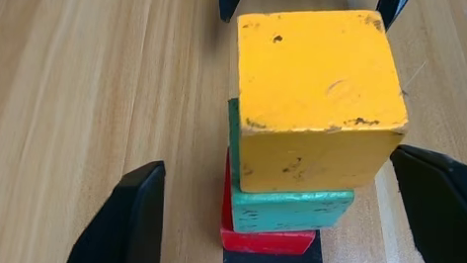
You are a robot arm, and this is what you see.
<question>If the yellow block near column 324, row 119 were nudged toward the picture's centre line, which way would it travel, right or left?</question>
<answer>left</answer>
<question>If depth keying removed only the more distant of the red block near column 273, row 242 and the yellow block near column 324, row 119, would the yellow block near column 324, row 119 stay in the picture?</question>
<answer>yes</answer>
